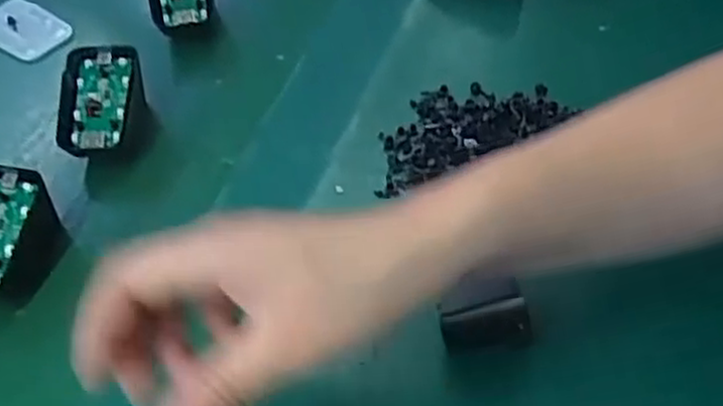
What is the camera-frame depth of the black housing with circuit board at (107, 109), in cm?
46.2
